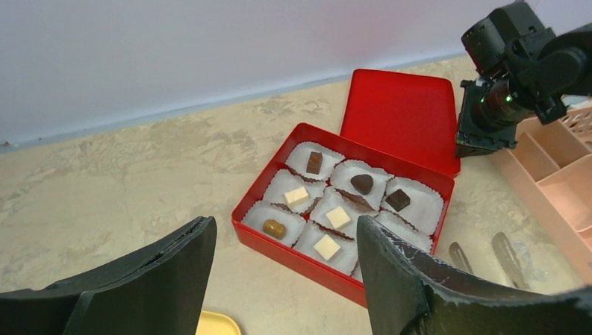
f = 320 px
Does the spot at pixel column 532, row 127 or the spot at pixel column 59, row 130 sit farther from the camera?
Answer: The more distant is the spot at pixel column 59, row 130.
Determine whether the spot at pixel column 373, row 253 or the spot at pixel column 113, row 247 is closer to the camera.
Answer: Going with the spot at pixel column 373, row 253.
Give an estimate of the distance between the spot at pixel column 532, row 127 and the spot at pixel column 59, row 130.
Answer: About 82.1 cm, straight-line.
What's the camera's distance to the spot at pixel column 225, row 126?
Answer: Roughly 59.8 cm.
